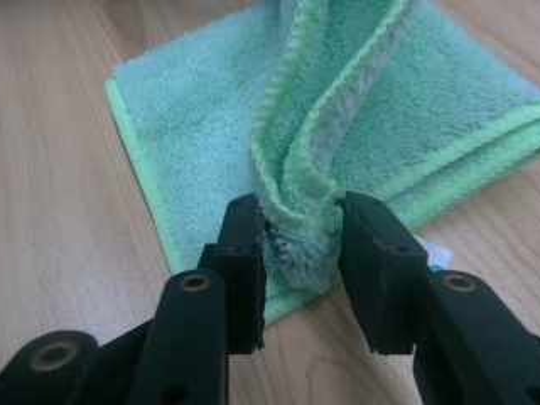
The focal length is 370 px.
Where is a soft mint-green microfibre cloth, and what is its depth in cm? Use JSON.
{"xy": [439, 124], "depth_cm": 12.0}
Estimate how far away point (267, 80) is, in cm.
15.3
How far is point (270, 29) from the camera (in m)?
0.161
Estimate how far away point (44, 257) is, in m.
0.142
